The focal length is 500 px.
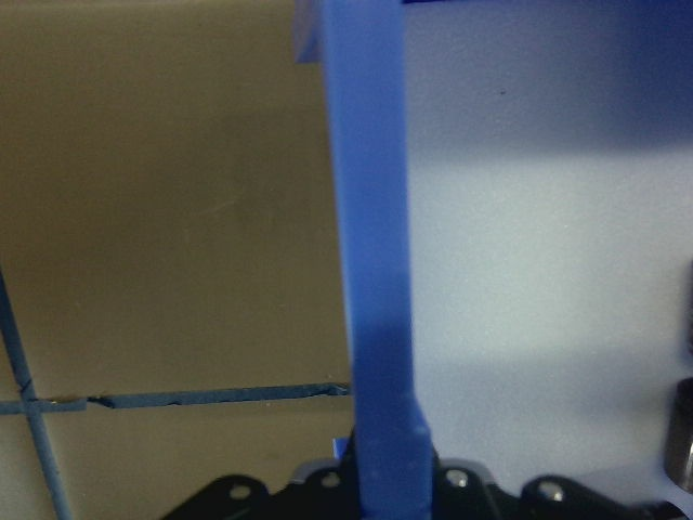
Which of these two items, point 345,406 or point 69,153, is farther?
point 345,406

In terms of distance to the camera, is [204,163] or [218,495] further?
[204,163]

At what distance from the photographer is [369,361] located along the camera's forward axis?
0.100m

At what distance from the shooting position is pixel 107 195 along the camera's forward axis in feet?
0.937

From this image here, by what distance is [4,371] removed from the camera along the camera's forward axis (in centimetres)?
31.7

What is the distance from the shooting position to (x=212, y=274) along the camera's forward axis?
0.304 m

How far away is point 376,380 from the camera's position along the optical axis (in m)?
0.101

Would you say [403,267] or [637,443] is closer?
[403,267]

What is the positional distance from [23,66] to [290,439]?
0.894 feet

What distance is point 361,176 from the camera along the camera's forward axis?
3.52 inches

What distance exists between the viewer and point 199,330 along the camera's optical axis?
12.39 inches

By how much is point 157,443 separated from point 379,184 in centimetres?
31.5

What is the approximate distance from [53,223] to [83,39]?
104 mm

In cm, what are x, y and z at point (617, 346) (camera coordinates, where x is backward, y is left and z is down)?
(-29.3, -15.6, 5.1)

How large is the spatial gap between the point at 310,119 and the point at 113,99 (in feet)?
0.349

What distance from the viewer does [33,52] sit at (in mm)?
261

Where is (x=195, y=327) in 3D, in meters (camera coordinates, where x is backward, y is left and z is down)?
(-0.314, 0.097, 0.043)

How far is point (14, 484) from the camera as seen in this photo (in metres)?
0.344

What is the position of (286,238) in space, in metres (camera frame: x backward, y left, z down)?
(-0.299, 0.038, -0.012)

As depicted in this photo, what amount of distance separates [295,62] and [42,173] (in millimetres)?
155

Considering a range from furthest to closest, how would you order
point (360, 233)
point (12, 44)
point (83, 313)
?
point (83, 313) > point (12, 44) > point (360, 233)

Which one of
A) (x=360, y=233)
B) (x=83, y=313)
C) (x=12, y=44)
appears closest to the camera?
(x=360, y=233)

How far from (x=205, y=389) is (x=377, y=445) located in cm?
24.9
